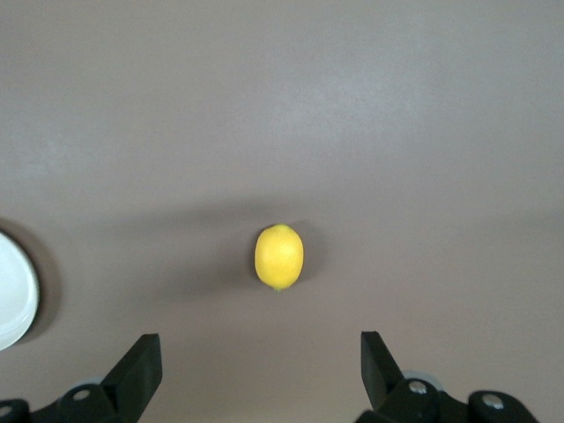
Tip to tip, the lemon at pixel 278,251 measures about 0.087 m.
